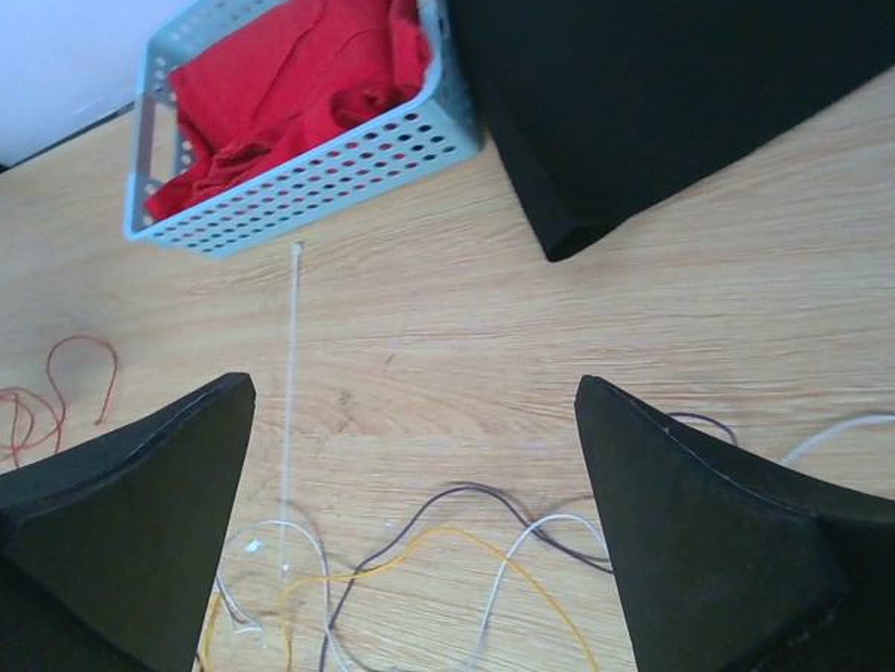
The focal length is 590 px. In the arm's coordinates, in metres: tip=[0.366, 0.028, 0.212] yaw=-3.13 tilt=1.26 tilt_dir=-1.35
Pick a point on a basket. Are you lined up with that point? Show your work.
Basket: pixel (430, 133)
Spot straight below the gripper: (629, 450)
Error right in the image ≈ -0.085 m
Error up in the image ≈ 0.193 m
Image right, in the arm's axes = (cos(yaw), sin(yaw)) = (cos(-3.13), sin(-3.13)) = (-1.000, -0.012)
Image up, in the arm's axes = (-sin(yaw), cos(yaw)) = (0.012, -1.000)
Move = error right × image right + error up × image up = -0.085 × (-1.000, -0.012) + 0.193 × (0.012, -1.000) = (0.087, -0.192) m
New position = tip + move = (0.366, 0.028) + (0.087, -0.192) = (0.453, -0.164) m
Length of the move = √(0.087² + (-0.192)²) = 0.211 m
Lined up (within 0.02 m)? 0.211 ≥ 0.02, so no
